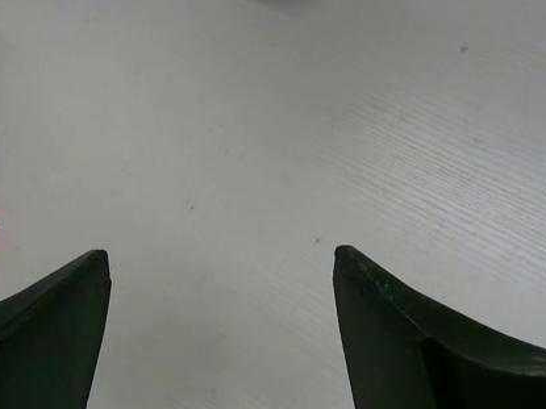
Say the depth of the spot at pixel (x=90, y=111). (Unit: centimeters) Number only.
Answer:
37.1
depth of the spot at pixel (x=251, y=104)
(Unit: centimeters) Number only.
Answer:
35.4
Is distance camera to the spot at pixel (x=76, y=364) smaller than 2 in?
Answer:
No
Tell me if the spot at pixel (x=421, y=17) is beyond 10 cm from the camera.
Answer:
Yes
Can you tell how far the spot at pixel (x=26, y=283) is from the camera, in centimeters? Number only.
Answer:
36.7
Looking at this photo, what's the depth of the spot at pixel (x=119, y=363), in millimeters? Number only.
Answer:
352
